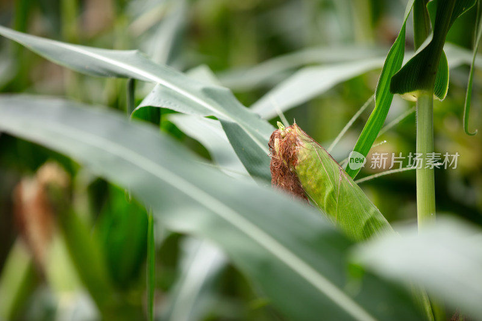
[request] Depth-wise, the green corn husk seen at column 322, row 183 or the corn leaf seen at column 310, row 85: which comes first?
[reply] green corn husk
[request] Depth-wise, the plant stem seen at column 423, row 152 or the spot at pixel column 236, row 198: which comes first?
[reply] spot at pixel column 236, row 198
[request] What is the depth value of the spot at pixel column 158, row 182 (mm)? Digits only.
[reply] 446
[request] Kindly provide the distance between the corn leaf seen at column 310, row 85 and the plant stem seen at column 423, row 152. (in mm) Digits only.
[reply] 288
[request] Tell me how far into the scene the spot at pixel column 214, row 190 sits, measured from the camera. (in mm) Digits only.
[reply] 442
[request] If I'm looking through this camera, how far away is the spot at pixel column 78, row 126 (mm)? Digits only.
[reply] 473
